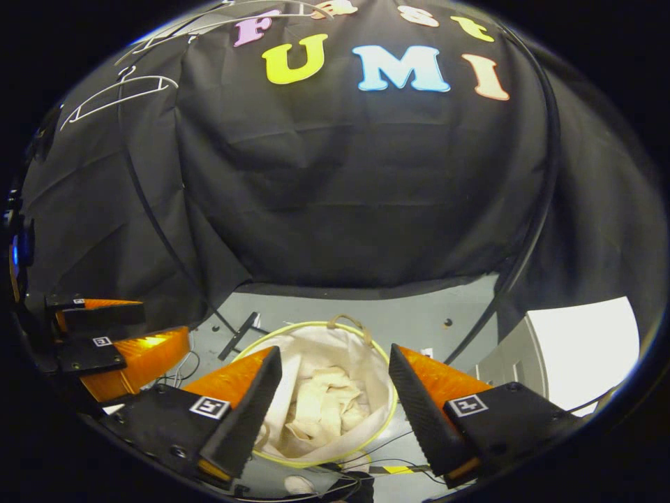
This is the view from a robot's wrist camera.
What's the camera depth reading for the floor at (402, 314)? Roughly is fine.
roughly 99 cm

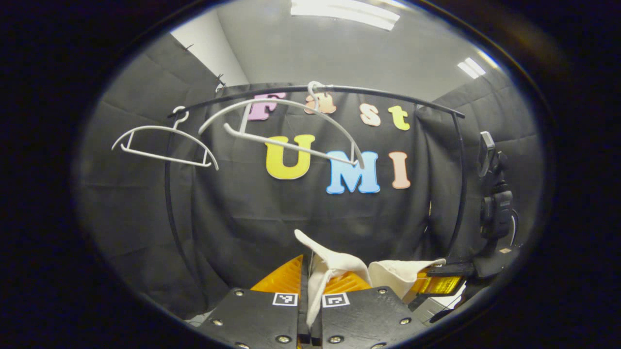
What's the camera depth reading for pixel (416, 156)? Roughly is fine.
roughly 102 cm

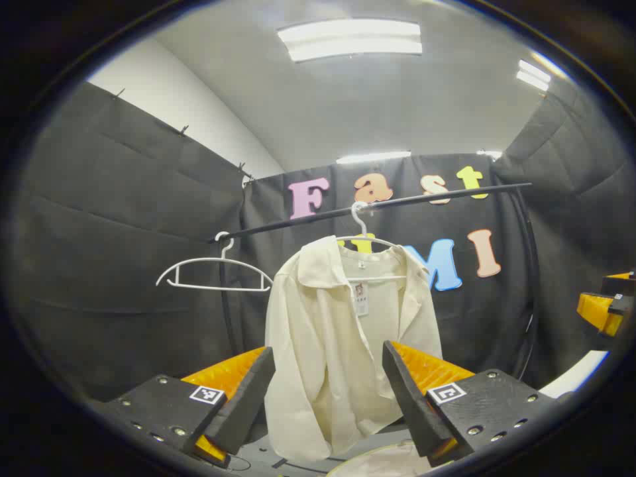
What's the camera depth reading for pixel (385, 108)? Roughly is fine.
roughly 206 cm

